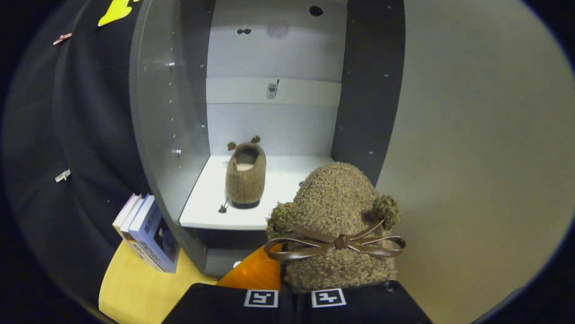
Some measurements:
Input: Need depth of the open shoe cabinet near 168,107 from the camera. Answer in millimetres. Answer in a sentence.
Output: The estimated depth of the open shoe cabinet near 168,107 from the camera is 238 mm.
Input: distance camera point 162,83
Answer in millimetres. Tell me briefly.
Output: Along the camera's viewing axis, point 162,83 is 207 mm out.
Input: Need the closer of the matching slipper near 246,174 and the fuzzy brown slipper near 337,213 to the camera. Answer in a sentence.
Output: The matching slipper near 246,174 and the fuzzy brown slipper near 337,213 differ in depth, and the closer of them is the fuzzy brown slipper.
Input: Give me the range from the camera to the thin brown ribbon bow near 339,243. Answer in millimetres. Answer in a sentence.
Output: The thin brown ribbon bow near 339,243 lies at roughly 98 mm from the camera.
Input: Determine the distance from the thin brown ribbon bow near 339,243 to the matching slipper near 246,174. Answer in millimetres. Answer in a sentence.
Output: The direct distance between the thin brown ribbon bow near 339,243 and the matching slipper near 246,174 works out to 237 mm.
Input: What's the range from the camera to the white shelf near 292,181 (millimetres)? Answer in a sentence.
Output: In camera coordinates, the white shelf near 292,181 has a depth of 405 mm.
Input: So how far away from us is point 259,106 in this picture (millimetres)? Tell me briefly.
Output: The camera is separated from point 259,106 by 456 mm.
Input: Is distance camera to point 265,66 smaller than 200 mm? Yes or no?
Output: no
